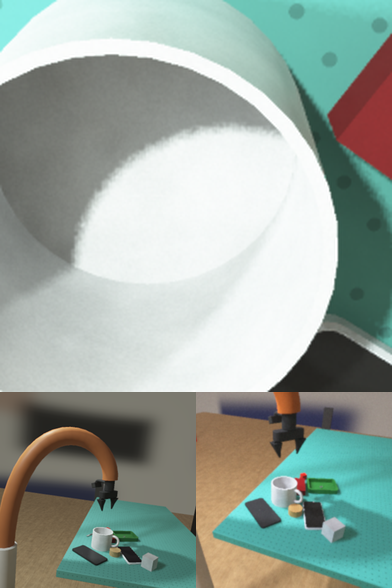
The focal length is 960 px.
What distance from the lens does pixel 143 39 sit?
0.607 feet

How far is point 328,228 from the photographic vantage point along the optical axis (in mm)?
197

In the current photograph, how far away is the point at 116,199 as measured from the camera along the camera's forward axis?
273 mm

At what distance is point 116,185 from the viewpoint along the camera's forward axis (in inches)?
10.70
